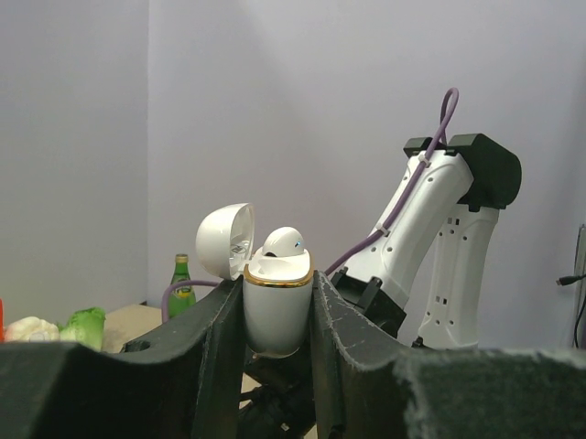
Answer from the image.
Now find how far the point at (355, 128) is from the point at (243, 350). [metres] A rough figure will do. 0.72 m
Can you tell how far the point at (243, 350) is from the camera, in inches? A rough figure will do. 5 in
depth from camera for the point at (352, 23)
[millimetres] 762 mm
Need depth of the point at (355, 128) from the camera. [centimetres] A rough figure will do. 78 cm
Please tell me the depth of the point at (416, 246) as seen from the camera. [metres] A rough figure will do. 0.38 m
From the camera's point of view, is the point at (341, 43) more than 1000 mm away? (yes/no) no
